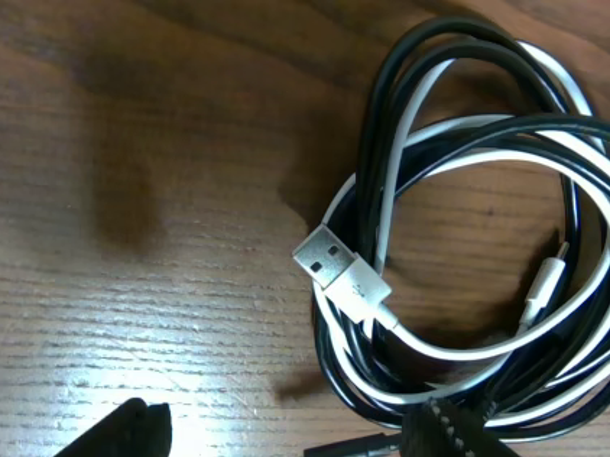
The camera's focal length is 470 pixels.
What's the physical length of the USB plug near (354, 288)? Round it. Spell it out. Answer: three centimetres
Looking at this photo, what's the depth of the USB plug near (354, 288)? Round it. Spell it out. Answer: twelve centimetres
